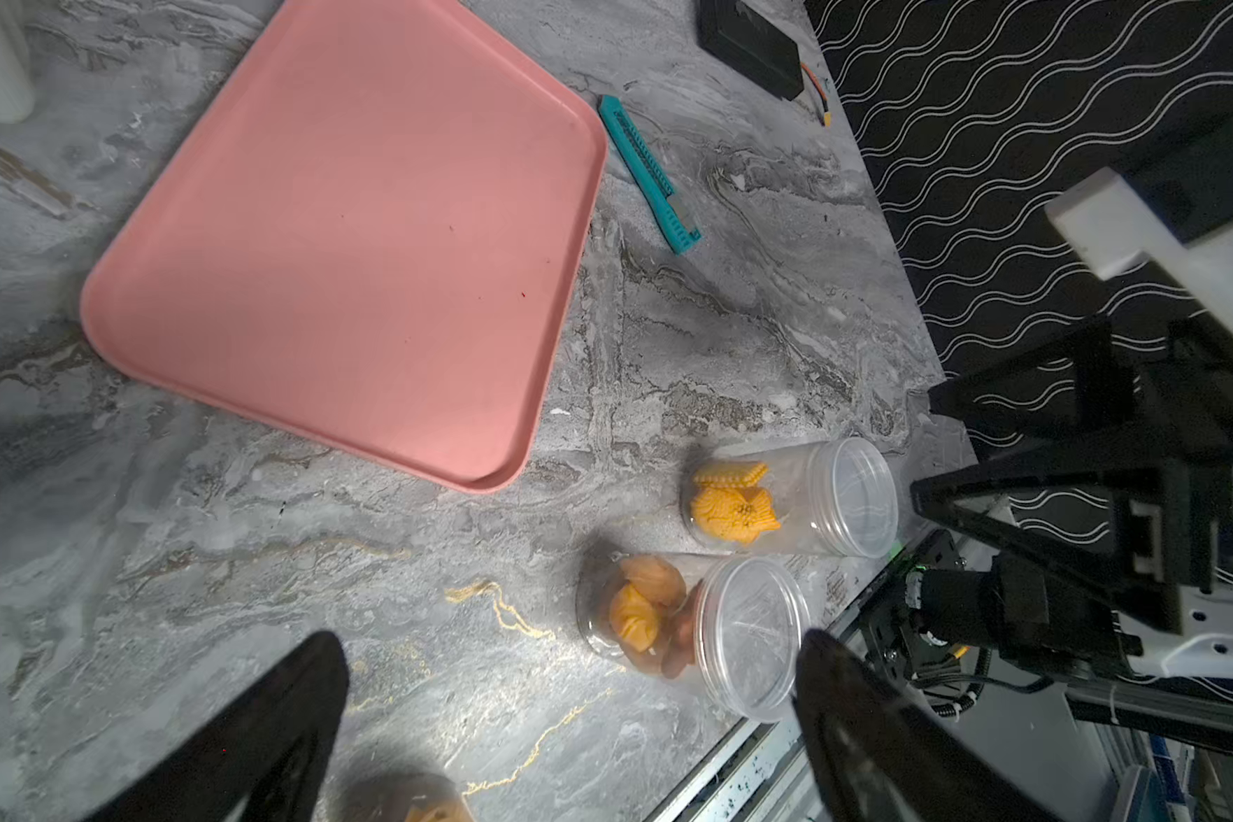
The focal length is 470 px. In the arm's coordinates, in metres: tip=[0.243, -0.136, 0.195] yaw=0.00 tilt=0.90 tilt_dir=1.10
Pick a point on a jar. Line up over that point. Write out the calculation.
Jar: at (796, 499)
Where the gripper would land: (400, 597)
Offset right in the image ≈ 0.221 m
Offset up in the image ≈ 0.052 m
Image right, in the arm's axes = (cos(yaw), sin(yaw)) = (cos(0.00), sin(0.00)) = (1.000, 0.000)
Image up, in the arm's axes = (-sin(yaw), cos(yaw)) = (0.000, 1.000)
Move = offset right × image right + offset up × image up = 0.221 × (1.000, 0.000) + 0.052 × (0.000, 1.000) = (0.221, 0.052) m
Goal = tip + move = (0.243, -0.136) + (0.221, 0.052) = (0.464, -0.084) m
Length of the move = √(0.221² + 0.052²) = 0.227 m
Already lined up (within 0.02 m)? 0.227 ≥ 0.02, so no
